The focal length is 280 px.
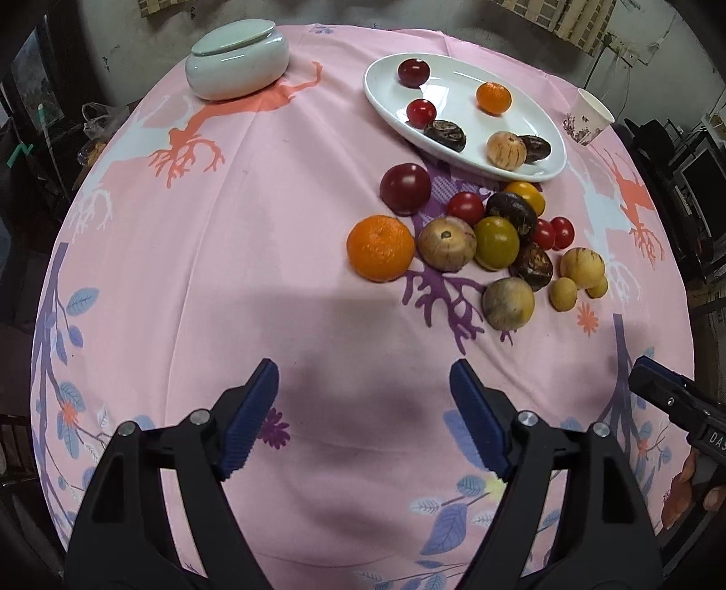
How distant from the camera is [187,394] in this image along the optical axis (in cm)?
15.5

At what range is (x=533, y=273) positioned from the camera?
0.626 feet

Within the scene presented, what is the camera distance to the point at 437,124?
22.6cm

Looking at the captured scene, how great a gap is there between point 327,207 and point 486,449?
194mm

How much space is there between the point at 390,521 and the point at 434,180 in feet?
0.89

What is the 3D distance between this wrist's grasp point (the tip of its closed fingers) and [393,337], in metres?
0.06

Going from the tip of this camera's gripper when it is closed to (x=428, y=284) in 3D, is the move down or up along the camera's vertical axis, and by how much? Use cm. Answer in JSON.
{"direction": "up", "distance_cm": 3.8}

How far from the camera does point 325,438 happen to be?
159 mm

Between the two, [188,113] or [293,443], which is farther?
[188,113]

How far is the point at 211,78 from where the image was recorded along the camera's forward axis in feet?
0.71

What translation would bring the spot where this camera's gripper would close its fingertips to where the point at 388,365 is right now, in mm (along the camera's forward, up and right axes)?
(48, -16, 17)

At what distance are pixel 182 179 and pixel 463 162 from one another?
0.842ft

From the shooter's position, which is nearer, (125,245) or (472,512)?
(472,512)

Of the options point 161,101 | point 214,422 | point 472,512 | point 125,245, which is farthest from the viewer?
point 161,101

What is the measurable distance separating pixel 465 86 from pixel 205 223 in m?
0.37

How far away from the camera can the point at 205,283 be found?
182 mm

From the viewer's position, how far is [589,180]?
26.9cm

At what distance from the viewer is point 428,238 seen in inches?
7.33

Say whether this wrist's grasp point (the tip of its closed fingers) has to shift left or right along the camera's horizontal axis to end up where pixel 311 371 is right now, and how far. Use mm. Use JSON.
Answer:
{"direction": "left", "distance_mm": 33}

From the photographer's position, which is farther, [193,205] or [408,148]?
[408,148]

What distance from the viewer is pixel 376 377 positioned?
0.18 m

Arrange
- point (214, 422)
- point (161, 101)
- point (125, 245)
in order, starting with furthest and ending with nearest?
point (161, 101), point (125, 245), point (214, 422)

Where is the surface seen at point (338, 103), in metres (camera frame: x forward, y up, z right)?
(0.261, 0.206, -0.027)

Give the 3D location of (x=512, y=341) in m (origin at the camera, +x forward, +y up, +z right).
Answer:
(0.189, -0.041, 0.114)

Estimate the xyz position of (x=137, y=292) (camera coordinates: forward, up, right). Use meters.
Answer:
(0.170, -0.003, -0.181)

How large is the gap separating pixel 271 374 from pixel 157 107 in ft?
1.31

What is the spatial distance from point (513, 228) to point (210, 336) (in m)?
0.23
